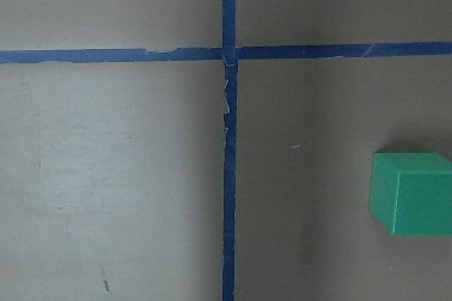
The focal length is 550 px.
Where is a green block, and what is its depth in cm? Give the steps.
Pixel: (416, 188)
Edge pixels: (416, 235), (418, 152)
Size in the image = sqrt((418 - 416)^2 + (235 - 152)^2) = 83 px
Physical size ≈ 6.4 cm
Distance from the camera = focal length * physical size / size in the image = 550 * 6.4 / 83 = 42.4 cm
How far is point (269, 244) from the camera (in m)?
0.457
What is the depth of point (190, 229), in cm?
45.6
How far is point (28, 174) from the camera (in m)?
0.447
